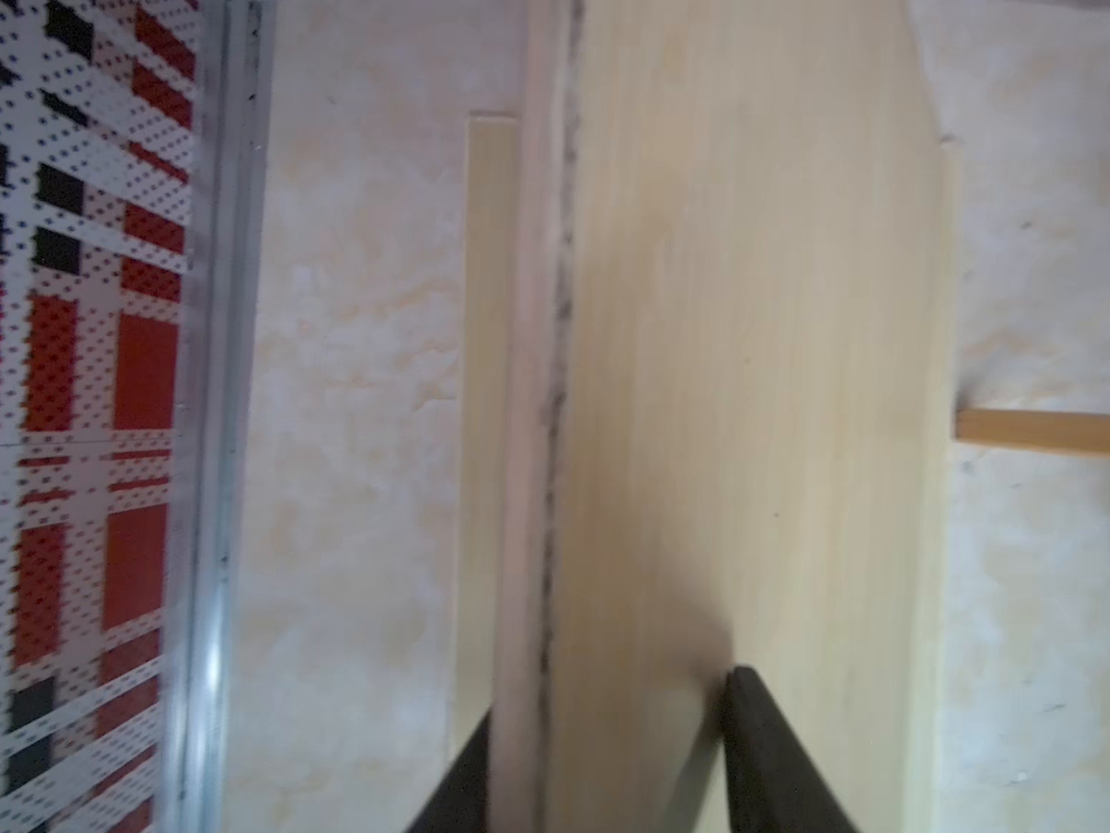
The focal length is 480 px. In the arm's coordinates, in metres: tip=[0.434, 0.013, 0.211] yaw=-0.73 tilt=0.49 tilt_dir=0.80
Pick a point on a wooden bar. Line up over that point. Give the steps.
Wooden bar: pixel (1017, 428)
Where the gripper would land: (619, 522)
Error right in the picture ~ 0.217 m
Error up in the picture ~ 0.052 m
Picture right, in the arm's axes = (cos(yaw), sin(yaw)) = (cos(-0.73), sin(-0.73)) = (0.745, -0.667)
Picture up, in the arm's axes = (-sin(yaw), cos(yaw)) = (0.667, 0.745)
Move = error right * picture right + error up * picture up = 0.217 * (0.745, -0.667) + 0.052 * (0.667, 0.745) = (0.196, -0.106) m
Target = tip + move = (0.434, 0.013) + (0.196, -0.106) = (0.630, -0.093) m
Length of the move = sqrt(0.196**2 + (-0.106)**2) = 0.223 m
Lined up before the move (within 0.02 m)? 0.223 >= 0.02, so no
